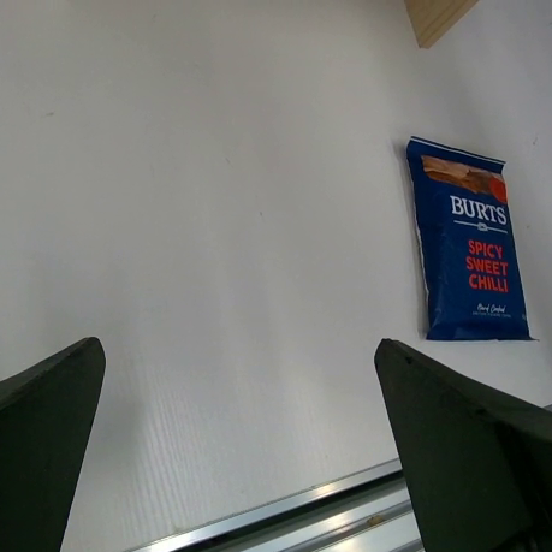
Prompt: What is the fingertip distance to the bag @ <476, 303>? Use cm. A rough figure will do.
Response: 35 cm

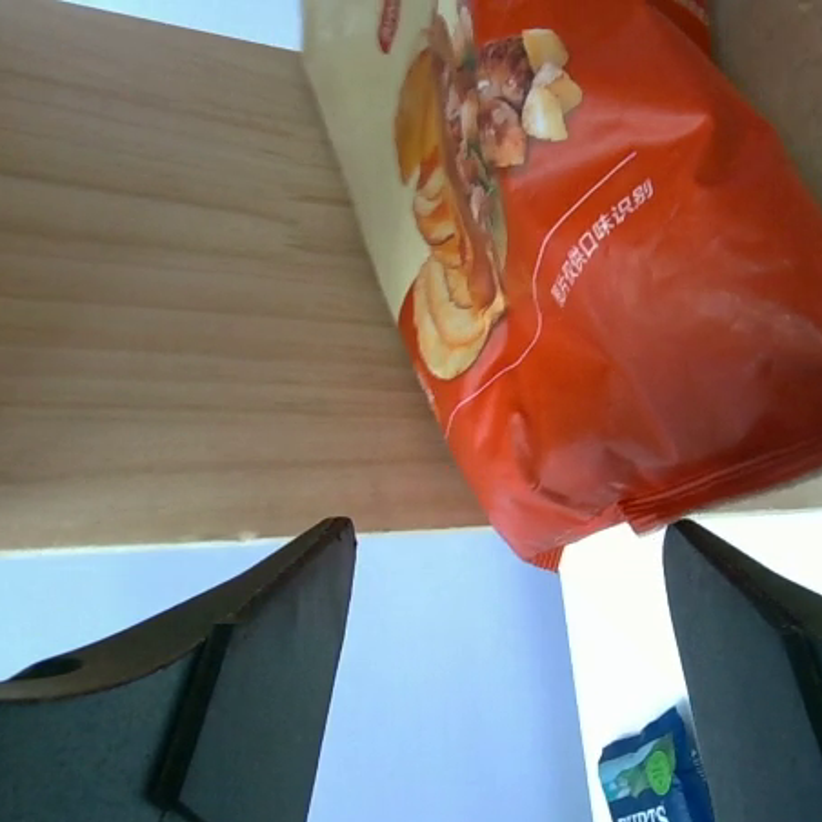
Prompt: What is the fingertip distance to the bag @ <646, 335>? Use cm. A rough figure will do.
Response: 5 cm

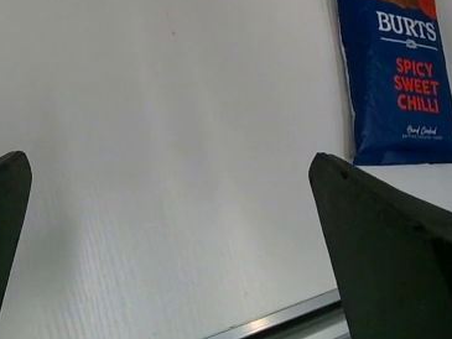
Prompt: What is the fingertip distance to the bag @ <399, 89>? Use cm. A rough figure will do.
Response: 33 cm

